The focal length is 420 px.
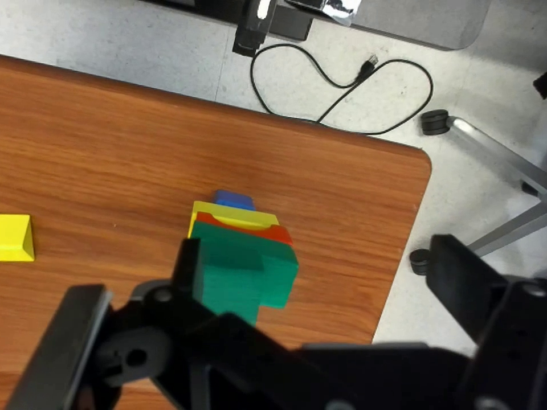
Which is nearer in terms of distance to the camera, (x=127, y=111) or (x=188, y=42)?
(x=127, y=111)

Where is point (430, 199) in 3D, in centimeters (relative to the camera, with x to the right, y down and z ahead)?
(46.4, -1.6, 127.1)

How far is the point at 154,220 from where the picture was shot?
34.3cm

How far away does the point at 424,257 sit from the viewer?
4.297ft

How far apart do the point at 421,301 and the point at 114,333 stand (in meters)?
1.418

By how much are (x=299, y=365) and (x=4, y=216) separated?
325 mm

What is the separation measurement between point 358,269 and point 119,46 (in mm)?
873

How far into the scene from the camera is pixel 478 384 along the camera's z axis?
0.076 m

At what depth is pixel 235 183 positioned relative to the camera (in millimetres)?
344

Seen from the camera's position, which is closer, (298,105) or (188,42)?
(188,42)

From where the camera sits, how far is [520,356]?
87 millimetres

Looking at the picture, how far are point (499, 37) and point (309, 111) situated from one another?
0.536 metres

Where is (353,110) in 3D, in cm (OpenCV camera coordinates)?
(21.5, -25.6, 114.4)

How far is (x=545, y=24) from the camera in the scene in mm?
1152

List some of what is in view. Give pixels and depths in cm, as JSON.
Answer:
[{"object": "green cube", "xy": [232, 291], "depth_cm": 20.2}]

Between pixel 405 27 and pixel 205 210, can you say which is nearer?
pixel 205 210

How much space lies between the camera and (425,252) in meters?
1.318

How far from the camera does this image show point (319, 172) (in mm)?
352
